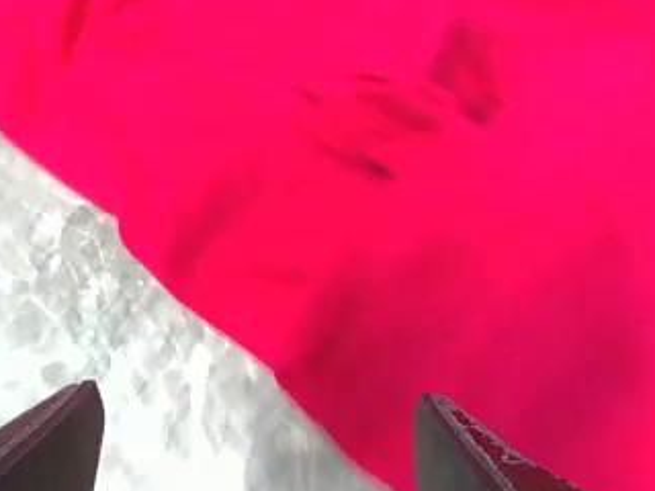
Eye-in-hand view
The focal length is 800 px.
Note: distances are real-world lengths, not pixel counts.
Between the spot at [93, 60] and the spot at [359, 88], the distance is 0.097 m.
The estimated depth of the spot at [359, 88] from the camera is 0.278 m.
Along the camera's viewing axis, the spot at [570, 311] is 0.271 m out.
